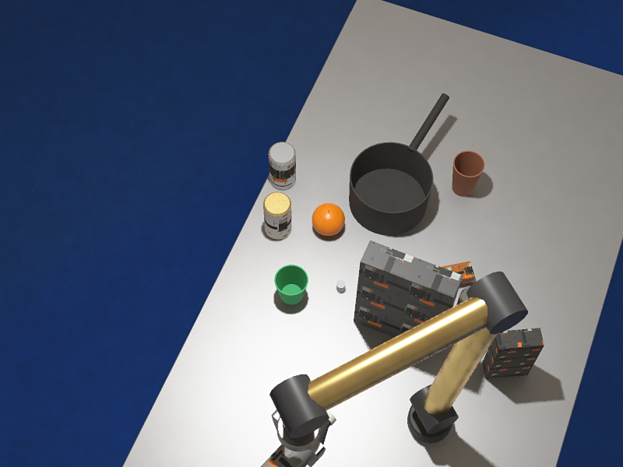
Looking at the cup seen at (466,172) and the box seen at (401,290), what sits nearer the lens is the box.
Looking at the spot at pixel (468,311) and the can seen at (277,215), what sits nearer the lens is the spot at pixel (468,311).
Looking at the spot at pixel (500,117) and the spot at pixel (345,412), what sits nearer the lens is the spot at pixel (345,412).
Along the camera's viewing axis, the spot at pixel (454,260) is 2.43 m out.
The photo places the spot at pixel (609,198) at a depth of 2.52 m.
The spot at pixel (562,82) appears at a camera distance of 2.69 m.
